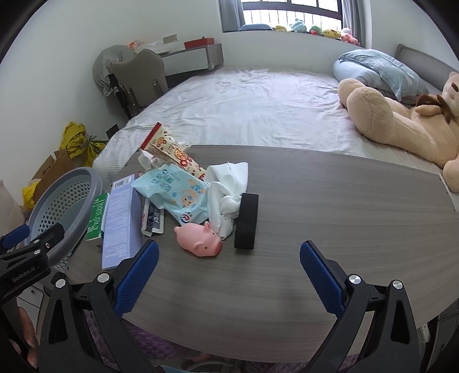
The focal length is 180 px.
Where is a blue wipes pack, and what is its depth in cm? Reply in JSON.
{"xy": [169, 187], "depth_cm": 20.3}
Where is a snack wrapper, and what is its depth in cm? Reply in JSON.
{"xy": [160, 144], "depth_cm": 22.5}
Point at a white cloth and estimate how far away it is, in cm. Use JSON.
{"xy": [228, 179], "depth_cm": 21.5}
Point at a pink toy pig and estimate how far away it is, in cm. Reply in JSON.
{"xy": [196, 238], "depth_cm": 17.0}
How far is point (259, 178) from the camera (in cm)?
24.9
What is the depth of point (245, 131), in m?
0.51
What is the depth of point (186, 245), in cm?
17.2
